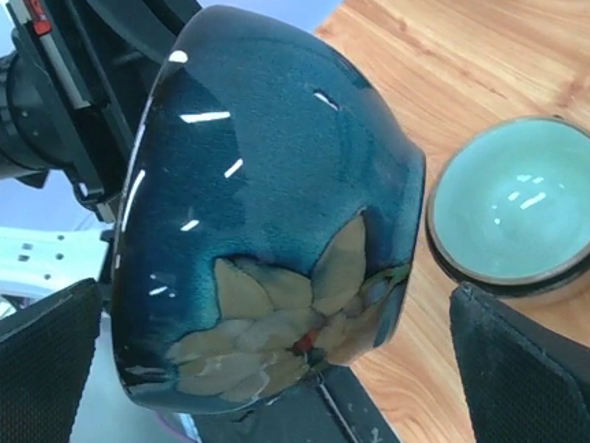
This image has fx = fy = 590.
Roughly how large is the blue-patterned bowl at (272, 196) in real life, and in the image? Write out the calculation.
True span ≈ 9.7 cm
Opposite edges: (231, 409), (306, 34)
Apparent span = √((306 - 231)² + (409 - 34)²) = 382 px
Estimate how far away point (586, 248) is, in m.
0.341
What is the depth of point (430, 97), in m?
0.558
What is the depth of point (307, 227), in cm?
13.1
